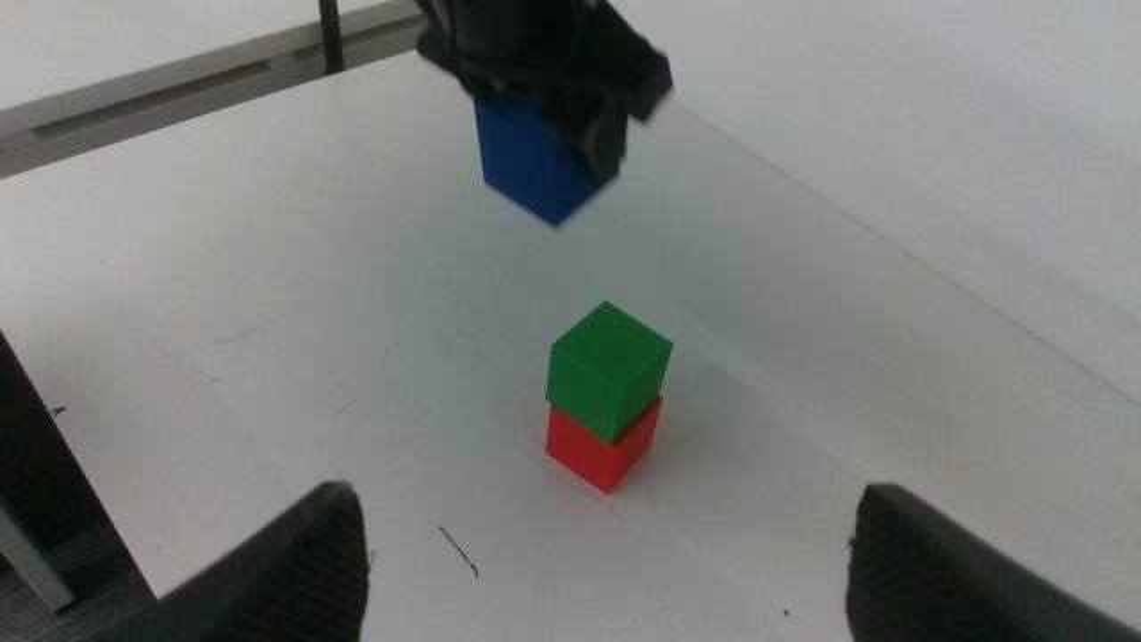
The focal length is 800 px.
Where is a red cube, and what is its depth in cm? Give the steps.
Pixel: (599, 460)
Endpoints: (548, 451), (649, 444)
Size in the image = √((649 − 548)² + (451 − 444)²) = 101 px
Actual size ≈ 6.4 cm
Depth = focal length × actual size ÷ size in the image = 800 × 6.4 ÷ 101 = 50.7 cm
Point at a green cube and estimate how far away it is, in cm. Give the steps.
Pixel: (612, 353)
Endpoints: (572, 418), (639, 321)
Size in the image = √((639 − 572)² + (418 − 321)²) = 118 px
Actual size ≈ 6.8 cm
Depth = focal length × actual size ÷ size in the image = 800 × 6.8 ÷ 118 = 46.1 cm
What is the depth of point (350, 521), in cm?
10.6
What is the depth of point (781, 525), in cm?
49.4
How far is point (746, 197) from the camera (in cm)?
73.1
